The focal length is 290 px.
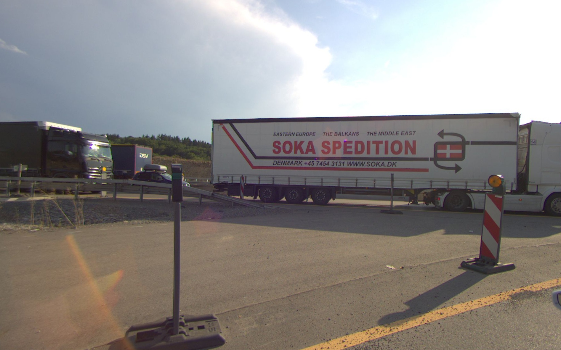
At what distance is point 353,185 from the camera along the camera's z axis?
13905mm

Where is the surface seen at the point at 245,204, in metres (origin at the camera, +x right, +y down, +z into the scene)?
(-1.36, 1.09, 11.26)

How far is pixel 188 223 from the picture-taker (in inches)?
297

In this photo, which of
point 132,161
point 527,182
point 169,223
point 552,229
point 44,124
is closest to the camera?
point 169,223

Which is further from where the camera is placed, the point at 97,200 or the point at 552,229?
the point at 97,200

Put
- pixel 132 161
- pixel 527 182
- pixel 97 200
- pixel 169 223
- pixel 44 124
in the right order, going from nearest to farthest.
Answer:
pixel 169 223 → pixel 97 200 → pixel 527 182 → pixel 44 124 → pixel 132 161

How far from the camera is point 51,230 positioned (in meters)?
6.22

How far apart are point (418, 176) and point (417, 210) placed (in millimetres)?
1845

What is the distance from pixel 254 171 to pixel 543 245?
10818 millimetres

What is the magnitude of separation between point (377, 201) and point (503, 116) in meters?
6.42

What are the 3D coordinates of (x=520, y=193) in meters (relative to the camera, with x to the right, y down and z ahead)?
(9.90, 0.73, 11.93)

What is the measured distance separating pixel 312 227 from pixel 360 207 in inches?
205

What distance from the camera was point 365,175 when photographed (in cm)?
1320

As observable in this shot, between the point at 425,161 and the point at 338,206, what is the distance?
172 inches

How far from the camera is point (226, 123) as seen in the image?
48.4 ft

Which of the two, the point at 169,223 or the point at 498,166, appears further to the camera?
the point at 498,166

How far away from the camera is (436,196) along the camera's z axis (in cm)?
1262

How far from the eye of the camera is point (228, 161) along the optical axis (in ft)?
48.3

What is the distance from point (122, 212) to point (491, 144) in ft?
47.6

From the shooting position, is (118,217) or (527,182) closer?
(118,217)

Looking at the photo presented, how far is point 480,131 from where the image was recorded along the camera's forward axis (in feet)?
40.0

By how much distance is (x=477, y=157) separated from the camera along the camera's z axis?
12.2 meters

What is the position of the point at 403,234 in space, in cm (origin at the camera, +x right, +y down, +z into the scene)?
(296, 137, 697)
